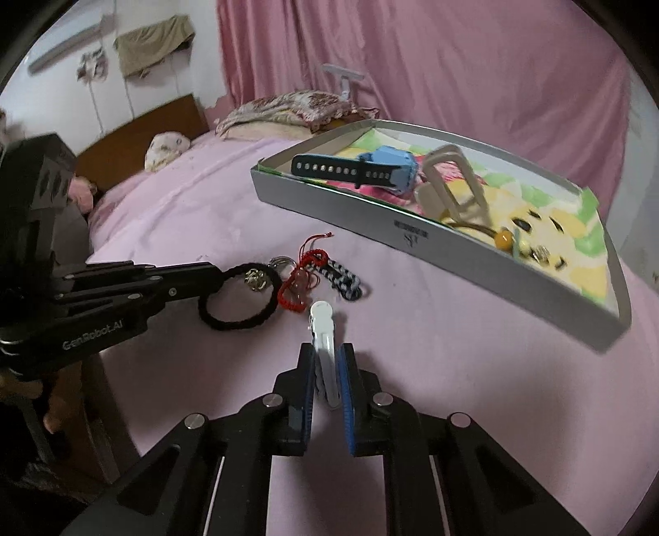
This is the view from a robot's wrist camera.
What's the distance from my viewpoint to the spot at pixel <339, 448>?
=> Roughly 0.097 meters from the viewpoint.
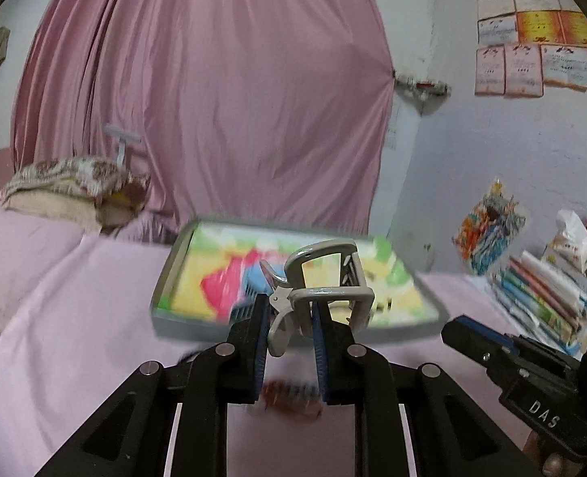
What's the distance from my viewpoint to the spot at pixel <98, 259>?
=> Roughly 0.270 meters from the viewpoint.
